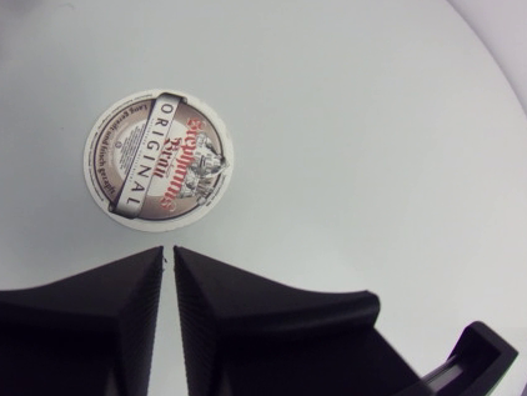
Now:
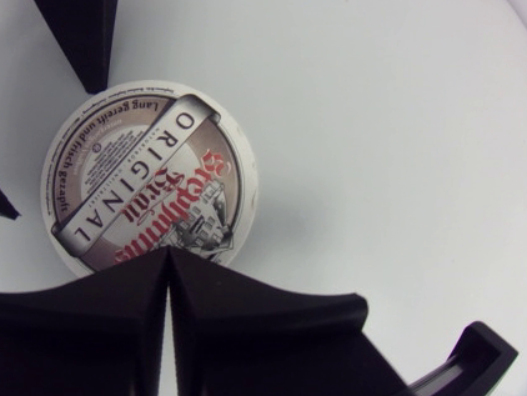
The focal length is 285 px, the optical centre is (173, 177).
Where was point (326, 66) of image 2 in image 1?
[229, 40]
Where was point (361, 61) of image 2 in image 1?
[254, 34]
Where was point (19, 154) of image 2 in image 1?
[37, 110]
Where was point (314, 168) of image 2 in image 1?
[223, 93]
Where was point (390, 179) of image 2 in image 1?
[279, 96]
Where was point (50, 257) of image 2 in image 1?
[62, 167]
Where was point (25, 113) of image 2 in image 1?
[39, 85]
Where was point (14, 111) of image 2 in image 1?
[31, 86]
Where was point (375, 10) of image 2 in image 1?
[268, 2]
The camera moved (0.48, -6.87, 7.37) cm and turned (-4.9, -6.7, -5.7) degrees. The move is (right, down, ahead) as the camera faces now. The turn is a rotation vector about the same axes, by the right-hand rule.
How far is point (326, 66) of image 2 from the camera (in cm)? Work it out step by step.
Same point in image 1: (229, 40)
Lens distortion: too large to triangulate
Depth by eye ~ 12.1 cm
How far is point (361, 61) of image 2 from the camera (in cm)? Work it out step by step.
Same point in image 1: (254, 34)
Lens distortion: too large to triangulate
Depth by eye ~ 11.9 cm
